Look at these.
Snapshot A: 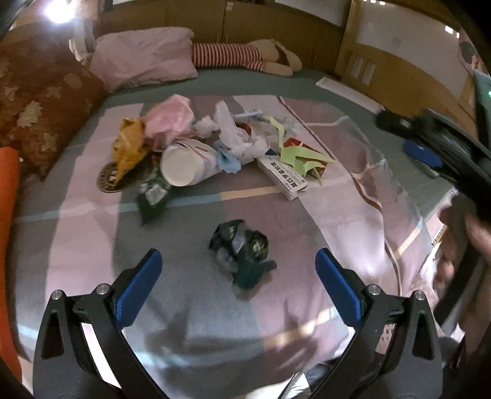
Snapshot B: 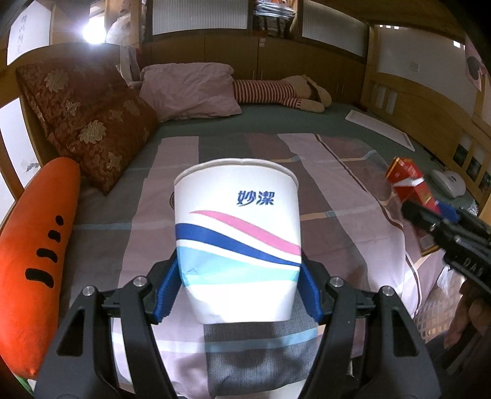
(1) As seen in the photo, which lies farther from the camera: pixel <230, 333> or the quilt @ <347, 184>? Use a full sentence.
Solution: Of pixel <230, 333> and the quilt @ <347, 184>, the one with the larger depth is the quilt @ <347, 184>.
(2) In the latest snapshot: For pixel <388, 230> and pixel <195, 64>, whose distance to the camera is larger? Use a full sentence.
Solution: Between pixel <388, 230> and pixel <195, 64>, the one lying at greater depth is pixel <195, 64>.
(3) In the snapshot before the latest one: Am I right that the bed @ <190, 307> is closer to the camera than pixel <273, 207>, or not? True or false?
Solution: true
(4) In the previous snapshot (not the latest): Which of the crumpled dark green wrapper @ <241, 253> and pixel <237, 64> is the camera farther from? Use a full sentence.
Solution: Measured from the camera, the farther of the crumpled dark green wrapper @ <241, 253> and pixel <237, 64> is pixel <237, 64>.
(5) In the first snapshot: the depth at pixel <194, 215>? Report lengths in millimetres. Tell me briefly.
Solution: Looking through the camera, pixel <194, 215> is about 247 mm away.
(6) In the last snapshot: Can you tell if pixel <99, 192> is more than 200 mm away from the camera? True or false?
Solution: true
